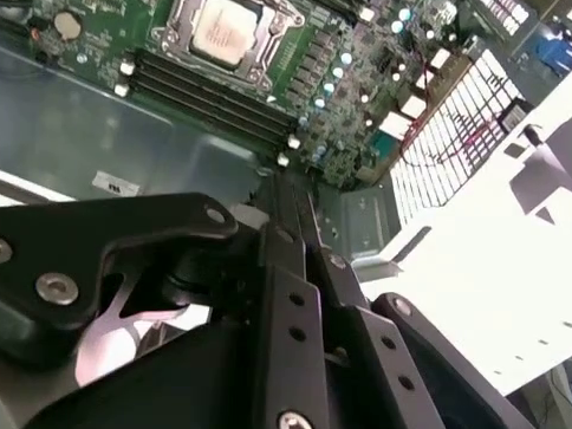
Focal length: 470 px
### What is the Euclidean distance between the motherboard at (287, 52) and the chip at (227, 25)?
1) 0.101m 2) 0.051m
2

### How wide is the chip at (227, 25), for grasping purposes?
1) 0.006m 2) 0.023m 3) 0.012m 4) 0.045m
4

